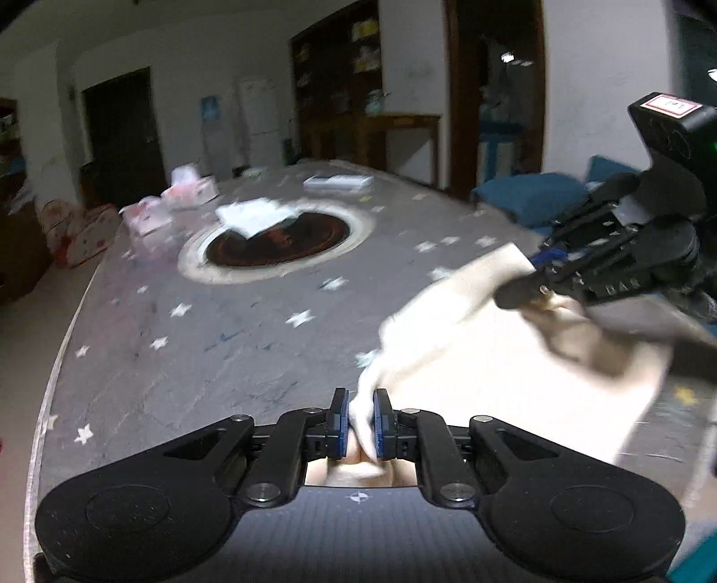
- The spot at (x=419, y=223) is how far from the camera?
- Roughly 19.9 in.
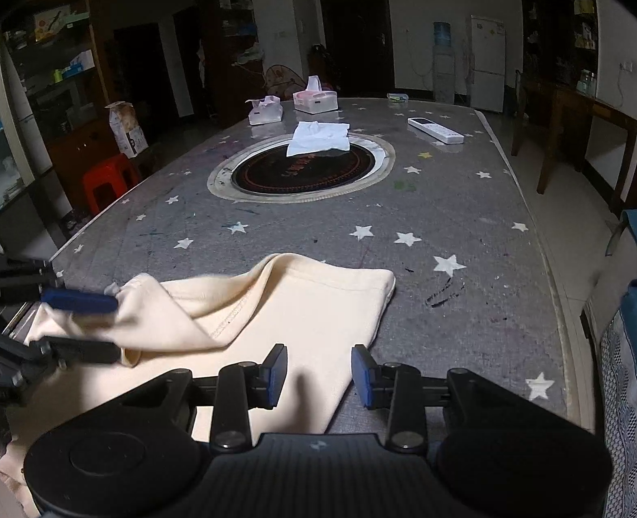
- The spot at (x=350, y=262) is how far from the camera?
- Roughly 10.8 in.
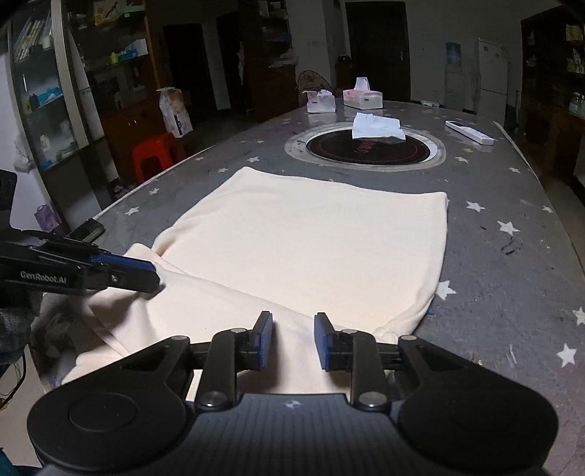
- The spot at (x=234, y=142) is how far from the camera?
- Roughly 22.9 in.
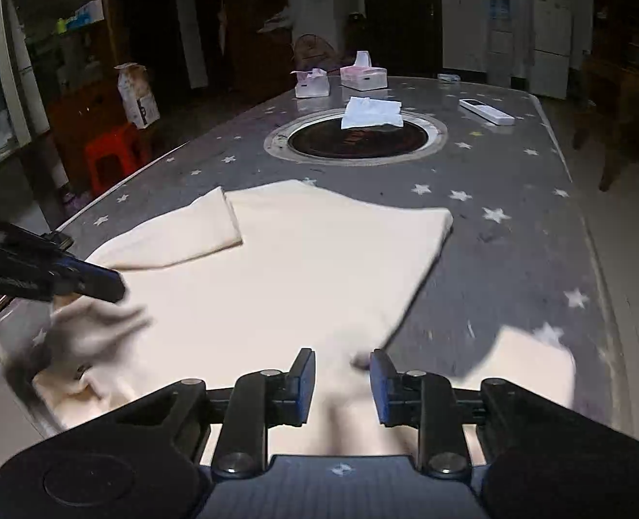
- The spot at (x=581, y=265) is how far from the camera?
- Roughly 10.9 in.
